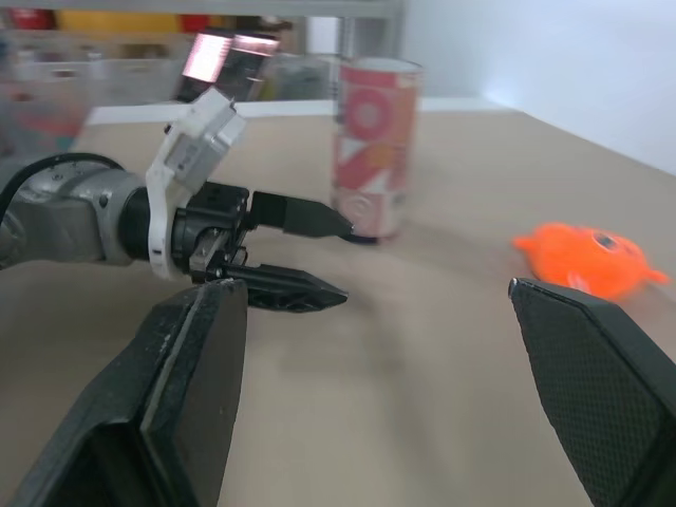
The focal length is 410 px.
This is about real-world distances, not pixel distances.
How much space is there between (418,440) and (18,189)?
0.259 m

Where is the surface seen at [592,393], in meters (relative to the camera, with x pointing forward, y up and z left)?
(0.072, -0.025, -0.044)

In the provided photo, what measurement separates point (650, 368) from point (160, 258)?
232 mm

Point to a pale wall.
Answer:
[550,62]

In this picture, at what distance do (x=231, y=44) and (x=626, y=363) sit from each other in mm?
1124

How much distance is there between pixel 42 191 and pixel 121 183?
4.1cm

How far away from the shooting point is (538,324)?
3.54 inches

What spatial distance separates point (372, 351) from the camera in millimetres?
268

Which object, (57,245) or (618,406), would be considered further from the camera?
(57,245)

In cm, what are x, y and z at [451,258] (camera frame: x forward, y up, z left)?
(35.9, -0.3, -9.7)

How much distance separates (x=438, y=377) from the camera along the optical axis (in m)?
0.248

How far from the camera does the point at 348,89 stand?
308mm

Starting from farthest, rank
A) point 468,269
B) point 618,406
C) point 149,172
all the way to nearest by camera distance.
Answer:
point 468,269, point 149,172, point 618,406

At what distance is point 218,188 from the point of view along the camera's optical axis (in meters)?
0.260

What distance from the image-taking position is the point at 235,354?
89 mm

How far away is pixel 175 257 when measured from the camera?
9.48 inches

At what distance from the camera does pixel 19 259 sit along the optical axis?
0.241m

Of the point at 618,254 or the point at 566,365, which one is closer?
the point at 566,365
